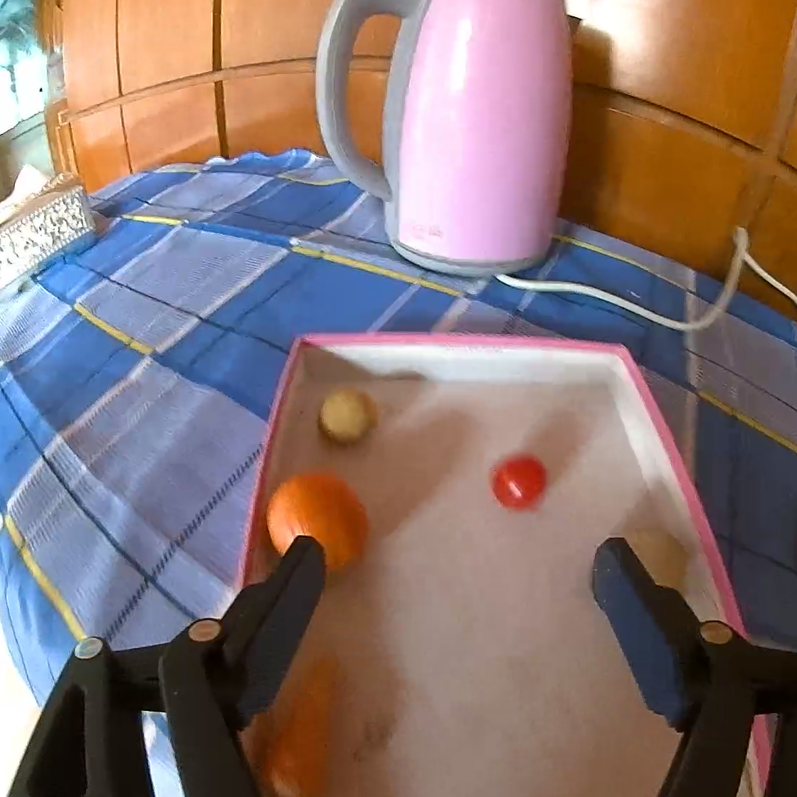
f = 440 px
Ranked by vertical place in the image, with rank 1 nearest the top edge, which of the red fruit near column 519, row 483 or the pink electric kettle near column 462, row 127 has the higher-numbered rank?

the red fruit

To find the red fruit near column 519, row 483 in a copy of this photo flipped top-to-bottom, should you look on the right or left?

right

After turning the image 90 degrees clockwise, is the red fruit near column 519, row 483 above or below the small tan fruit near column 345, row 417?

below

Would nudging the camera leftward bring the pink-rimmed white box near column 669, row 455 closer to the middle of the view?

no

